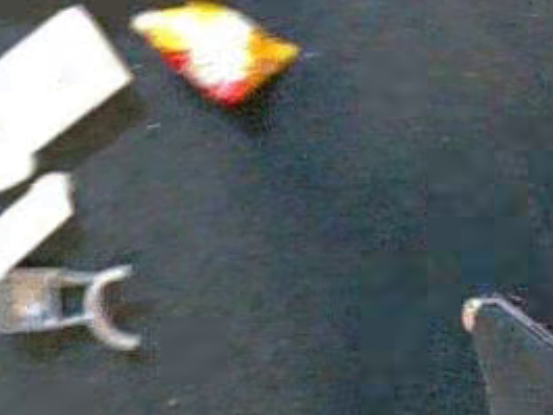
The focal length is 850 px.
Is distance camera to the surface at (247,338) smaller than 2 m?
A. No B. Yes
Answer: B
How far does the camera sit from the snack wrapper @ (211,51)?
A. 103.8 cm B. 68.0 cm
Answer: B
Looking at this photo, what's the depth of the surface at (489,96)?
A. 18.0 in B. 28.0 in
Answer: B
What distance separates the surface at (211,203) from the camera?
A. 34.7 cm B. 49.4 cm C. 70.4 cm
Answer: C
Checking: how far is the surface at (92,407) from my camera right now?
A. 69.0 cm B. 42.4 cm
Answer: A
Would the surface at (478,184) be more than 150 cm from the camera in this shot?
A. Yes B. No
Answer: B
